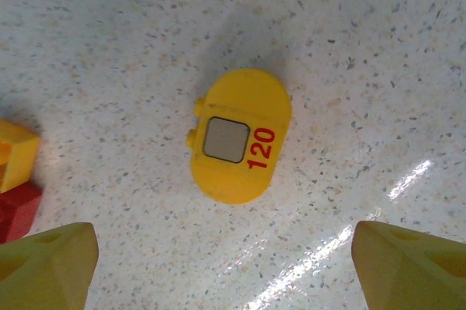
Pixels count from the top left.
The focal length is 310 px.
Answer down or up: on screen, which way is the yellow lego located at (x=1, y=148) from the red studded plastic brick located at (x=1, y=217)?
up

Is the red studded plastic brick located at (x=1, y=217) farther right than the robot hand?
nope

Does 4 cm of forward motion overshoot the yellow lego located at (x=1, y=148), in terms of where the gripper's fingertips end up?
nope

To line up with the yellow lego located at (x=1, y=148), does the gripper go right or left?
left

